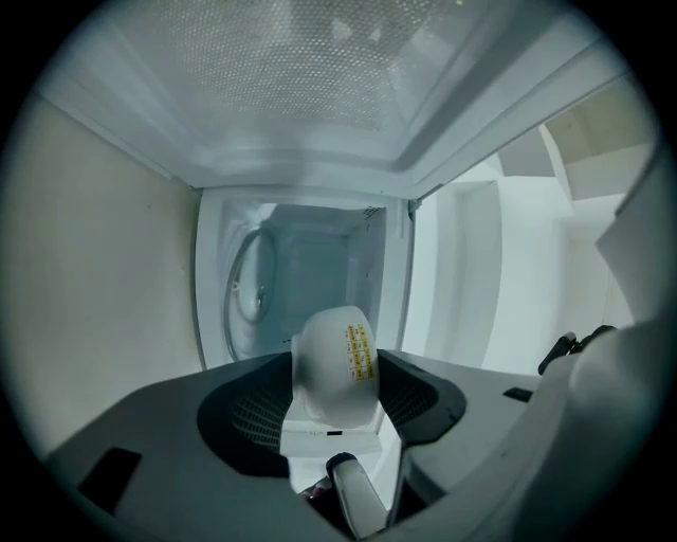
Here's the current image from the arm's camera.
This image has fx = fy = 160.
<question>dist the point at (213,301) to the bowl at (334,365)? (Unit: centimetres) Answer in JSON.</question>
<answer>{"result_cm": 14.2}</answer>
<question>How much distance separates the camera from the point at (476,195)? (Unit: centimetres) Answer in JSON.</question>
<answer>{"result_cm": 43.1}</answer>
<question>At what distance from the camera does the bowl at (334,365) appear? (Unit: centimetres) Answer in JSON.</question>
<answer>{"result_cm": 9.4}</answer>
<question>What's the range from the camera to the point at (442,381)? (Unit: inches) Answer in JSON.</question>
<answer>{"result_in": 2.2}</answer>
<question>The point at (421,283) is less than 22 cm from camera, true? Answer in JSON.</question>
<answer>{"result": false}</answer>
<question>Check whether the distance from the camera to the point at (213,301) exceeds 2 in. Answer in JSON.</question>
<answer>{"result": true}</answer>
